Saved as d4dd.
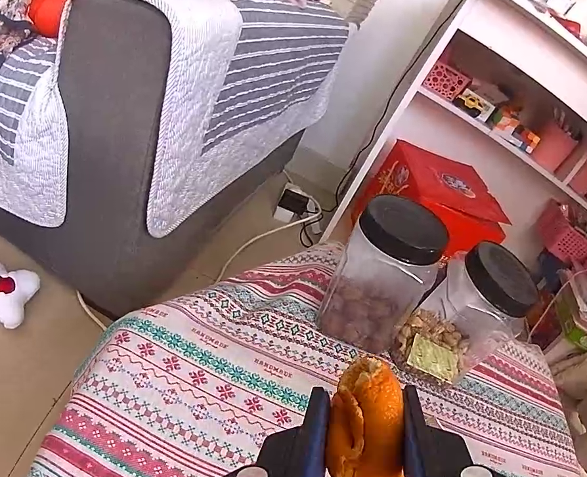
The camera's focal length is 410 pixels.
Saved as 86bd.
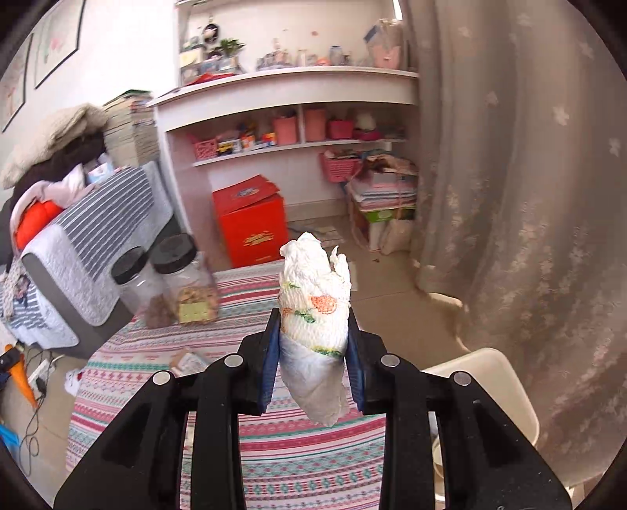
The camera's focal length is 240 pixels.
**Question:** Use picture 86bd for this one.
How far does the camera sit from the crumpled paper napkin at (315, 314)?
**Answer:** ~10.4 cm.

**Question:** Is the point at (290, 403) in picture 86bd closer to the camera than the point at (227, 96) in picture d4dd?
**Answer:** Yes.

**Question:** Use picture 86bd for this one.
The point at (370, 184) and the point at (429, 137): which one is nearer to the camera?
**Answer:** The point at (429, 137).

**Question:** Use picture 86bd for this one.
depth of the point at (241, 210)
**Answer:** ~83.5 cm.

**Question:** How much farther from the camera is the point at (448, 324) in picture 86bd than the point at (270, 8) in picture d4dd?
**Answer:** 18.8 cm.

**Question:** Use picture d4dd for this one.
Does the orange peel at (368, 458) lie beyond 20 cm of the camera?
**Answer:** No.

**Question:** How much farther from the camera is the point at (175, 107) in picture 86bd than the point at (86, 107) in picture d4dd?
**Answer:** 13.6 cm.

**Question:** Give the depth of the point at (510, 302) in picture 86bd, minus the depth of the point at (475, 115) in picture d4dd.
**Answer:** -51.2 cm.

